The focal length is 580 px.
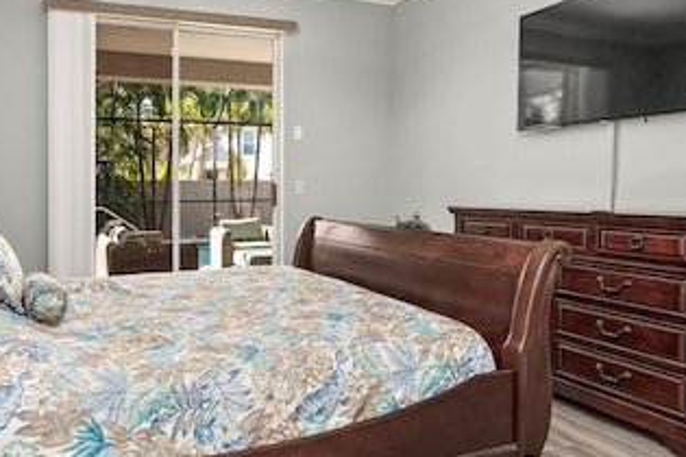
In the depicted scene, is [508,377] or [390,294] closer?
[508,377]

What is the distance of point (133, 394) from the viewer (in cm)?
140

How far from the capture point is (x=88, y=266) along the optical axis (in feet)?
13.1

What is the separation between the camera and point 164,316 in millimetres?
1917

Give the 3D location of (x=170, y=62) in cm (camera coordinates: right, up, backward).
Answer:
(-138, 133, -434)

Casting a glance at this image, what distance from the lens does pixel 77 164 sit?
12.9 feet

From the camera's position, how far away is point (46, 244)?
3.91 m

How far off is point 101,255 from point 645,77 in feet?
11.9

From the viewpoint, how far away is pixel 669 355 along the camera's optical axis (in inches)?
105

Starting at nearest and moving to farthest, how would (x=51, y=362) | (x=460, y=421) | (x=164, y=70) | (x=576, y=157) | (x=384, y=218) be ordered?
(x=51, y=362)
(x=460, y=421)
(x=576, y=157)
(x=164, y=70)
(x=384, y=218)

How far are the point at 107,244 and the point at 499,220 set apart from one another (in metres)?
2.75

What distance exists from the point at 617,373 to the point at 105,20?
153 inches

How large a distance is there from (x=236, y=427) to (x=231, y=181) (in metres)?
3.46

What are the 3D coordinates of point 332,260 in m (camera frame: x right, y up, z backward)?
(-0.07, -0.15, -2.90)

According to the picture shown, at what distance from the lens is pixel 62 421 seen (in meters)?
1.30

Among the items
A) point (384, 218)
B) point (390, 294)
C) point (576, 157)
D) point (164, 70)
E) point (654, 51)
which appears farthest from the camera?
point (384, 218)

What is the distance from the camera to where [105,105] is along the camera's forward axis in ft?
13.6

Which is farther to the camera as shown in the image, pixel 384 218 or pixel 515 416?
pixel 384 218

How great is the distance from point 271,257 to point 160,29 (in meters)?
2.10

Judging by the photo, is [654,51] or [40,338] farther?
[654,51]

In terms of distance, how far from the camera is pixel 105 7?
3.90 m

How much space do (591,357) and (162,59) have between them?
350 centimetres

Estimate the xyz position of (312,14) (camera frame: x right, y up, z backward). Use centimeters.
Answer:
(-28, 186, -483)
